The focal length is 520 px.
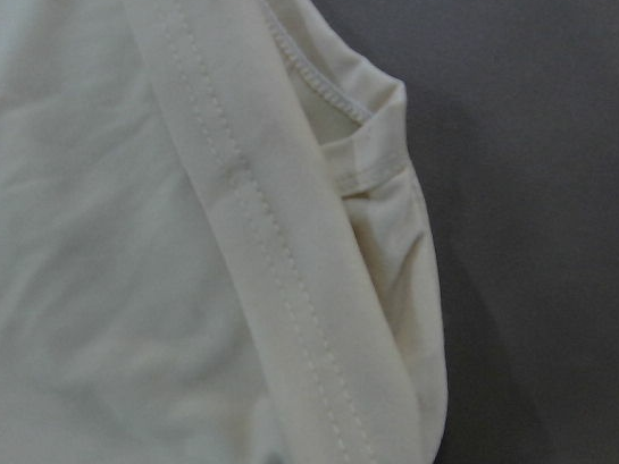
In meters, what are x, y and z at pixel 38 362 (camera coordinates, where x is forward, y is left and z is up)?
(0.170, 0.089, -0.043)

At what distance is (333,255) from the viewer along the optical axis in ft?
0.474

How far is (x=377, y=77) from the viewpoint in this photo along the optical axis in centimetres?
15.2

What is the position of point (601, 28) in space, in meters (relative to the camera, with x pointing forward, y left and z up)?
(0.146, -0.081, 0.056)

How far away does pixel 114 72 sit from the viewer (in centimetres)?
16.8

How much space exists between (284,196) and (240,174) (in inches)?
0.61

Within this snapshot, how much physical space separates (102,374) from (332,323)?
3.06 inches

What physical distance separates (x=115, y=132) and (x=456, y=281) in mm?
116

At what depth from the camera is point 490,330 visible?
151mm

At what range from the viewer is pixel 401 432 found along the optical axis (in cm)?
13.7

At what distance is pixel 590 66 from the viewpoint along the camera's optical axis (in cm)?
14.6

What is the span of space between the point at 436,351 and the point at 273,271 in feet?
0.165

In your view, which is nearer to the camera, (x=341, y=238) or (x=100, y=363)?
(x=341, y=238)

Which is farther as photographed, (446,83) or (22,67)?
(22,67)

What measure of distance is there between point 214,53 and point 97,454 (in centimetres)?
12.9

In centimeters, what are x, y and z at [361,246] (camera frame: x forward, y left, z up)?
(15.0, -1.5, -0.4)

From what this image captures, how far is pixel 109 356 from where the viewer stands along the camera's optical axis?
165mm

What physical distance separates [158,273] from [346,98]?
0.080 metres

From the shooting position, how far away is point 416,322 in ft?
0.485

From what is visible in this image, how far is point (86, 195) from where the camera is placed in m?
0.169

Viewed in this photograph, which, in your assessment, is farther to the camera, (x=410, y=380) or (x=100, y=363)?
(x=100, y=363)
